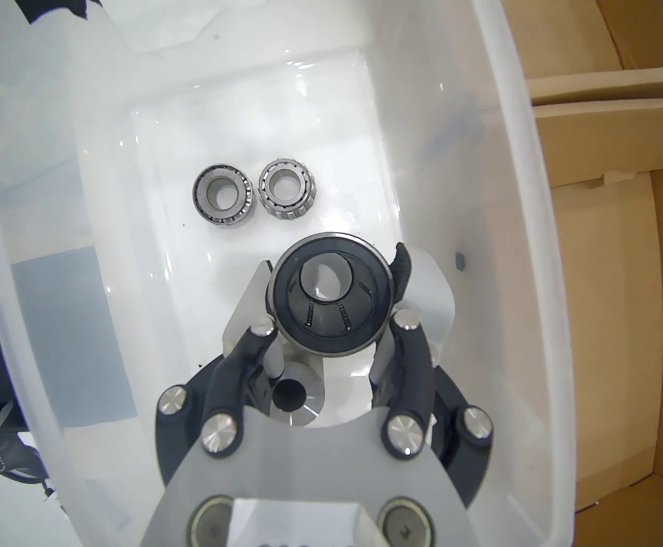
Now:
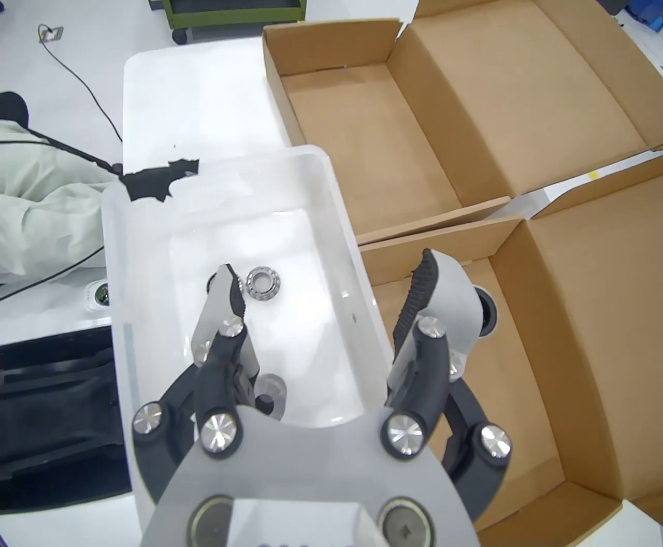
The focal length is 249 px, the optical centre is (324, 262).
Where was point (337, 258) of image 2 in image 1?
[437, 141]
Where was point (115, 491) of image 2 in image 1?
hidden
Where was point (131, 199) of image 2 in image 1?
[30, 19]
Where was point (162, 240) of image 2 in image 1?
[121, 116]
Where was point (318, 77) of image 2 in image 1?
out of view
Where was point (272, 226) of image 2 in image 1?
[302, 87]
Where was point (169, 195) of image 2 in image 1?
[94, 0]
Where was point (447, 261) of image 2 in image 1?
moved
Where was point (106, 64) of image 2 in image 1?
out of view
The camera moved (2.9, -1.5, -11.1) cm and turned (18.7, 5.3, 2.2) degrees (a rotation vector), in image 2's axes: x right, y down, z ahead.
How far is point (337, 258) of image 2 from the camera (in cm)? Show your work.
In image 1: (437, 141)
Lens distortion: small
With the camera's turn undone = (437, 141) rotated by (-18.7, -5.3, -2.2) degrees = (398, 230)
Shift in x = 398 − 337 = 61 px
Pixels from centre = 398 − 324 = 74 px
Depth = (focal length × move right − pixels from centre × move ahead) ÷ shift = (249 × 2.9 − 74 × (-11.1)) ÷ 61 = (722.1 − (-821.4)) ÷ 61 = 1543.5 ÷ 61 = 25.3 cm
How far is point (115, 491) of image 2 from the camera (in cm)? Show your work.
In image 1: hidden, so can't triangulate
Depth by eye ≈ 40.4 cm
